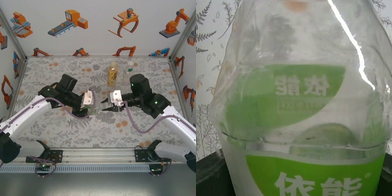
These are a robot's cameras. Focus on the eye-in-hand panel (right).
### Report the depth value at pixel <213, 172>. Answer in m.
The depth is 0.08 m.

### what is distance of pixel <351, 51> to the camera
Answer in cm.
I'd say 30 cm.

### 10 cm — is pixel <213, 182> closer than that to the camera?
yes

